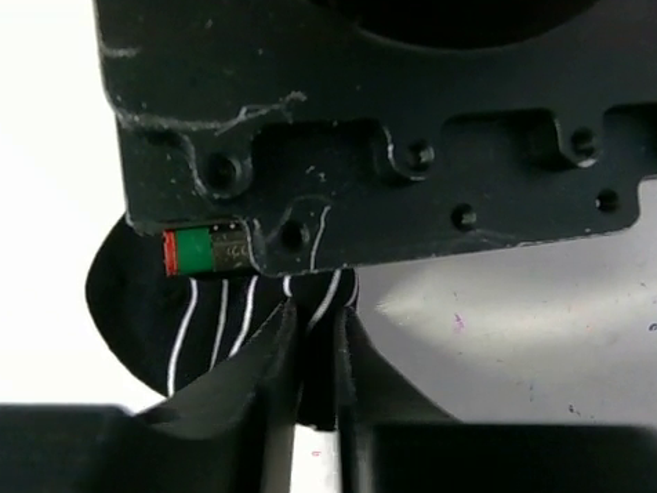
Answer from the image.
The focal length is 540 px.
camera to the spot at column 481, row 401 distance pls
(Unit: millimetres) A rough figure will do. Answer in a sentence.
Answer:
Its depth is about 152 mm.
does the camera sit more than 80 mm from the spot at column 73, row 94
Answer:
Yes
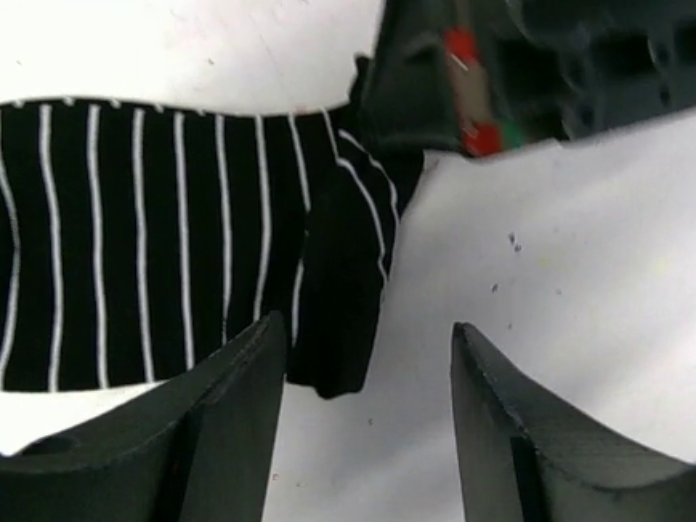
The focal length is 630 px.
camera to the spot at column 473, row 413 distance pls
(Unit: millimetres) A rough figure will do. Answer in a sentence.
Answer:
Its depth is about 104 mm.
does the camera sit more than 70 mm from the spot at column 393, row 103
Answer:
Yes
